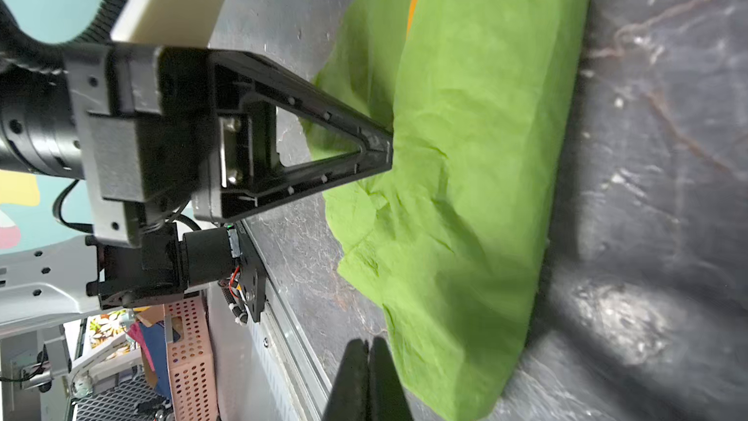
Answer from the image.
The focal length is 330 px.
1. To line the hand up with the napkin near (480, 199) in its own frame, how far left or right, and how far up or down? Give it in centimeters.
The gripper should go 3.5 cm to the right and 3.7 cm up.
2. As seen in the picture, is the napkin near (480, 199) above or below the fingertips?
In the picture, the napkin near (480, 199) is above the fingertips.
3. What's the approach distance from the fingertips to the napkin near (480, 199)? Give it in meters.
Still 0.024 m.
